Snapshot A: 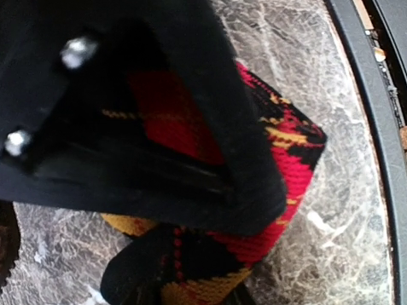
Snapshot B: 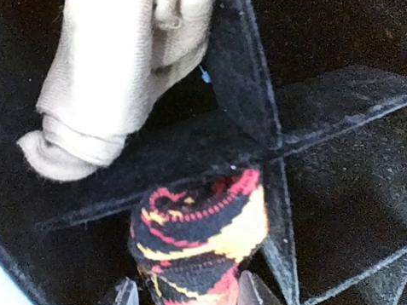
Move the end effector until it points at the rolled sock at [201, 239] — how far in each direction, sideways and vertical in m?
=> 0.003 to the right, 0.028 up
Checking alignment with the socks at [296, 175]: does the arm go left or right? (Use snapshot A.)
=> right
